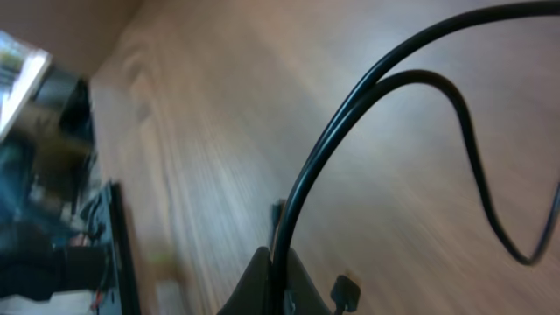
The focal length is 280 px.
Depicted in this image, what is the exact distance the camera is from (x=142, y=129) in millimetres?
504

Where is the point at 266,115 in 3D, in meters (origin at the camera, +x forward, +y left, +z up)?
(0.336, 0.013, 0.048)

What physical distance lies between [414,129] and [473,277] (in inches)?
4.53

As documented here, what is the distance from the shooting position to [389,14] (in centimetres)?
27.6

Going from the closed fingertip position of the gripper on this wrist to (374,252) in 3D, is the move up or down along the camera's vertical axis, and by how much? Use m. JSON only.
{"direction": "down", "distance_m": 0.042}

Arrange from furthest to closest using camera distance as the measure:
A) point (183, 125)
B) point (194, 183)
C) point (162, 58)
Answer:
point (162, 58), point (183, 125), point (194, 183)

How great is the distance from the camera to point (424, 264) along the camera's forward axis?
0.677ft

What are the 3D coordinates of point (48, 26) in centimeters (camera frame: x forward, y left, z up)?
(62.9, 51.2, 29.2)

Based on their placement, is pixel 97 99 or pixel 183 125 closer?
pixel 183 125

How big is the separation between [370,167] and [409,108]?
0.061m

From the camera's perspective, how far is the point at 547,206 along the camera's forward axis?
177 mm

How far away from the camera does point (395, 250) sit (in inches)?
8.65

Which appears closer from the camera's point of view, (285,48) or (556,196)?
(556,196)

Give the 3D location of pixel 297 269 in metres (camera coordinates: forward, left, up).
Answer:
(0.075, -0.005, -0.030)

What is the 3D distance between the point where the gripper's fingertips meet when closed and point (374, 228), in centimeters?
16.2

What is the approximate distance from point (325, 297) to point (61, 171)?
9.119 feet

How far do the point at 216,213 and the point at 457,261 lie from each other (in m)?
0.247

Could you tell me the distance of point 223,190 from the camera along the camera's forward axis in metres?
0.346

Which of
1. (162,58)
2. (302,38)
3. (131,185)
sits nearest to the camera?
(302,38)

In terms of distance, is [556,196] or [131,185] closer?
[556,196]

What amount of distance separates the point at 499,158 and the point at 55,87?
2382mm

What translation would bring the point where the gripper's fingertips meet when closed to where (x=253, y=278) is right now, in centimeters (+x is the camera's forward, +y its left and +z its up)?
(-2.5, 0.6, 0.5)

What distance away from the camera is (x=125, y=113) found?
22.16 inches

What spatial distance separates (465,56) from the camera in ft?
0.743

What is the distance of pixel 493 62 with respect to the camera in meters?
0.214

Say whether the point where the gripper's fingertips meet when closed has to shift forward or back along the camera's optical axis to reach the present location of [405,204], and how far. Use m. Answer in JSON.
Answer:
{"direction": "forward", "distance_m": 0.129}

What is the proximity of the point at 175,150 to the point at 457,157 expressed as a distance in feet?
1.183
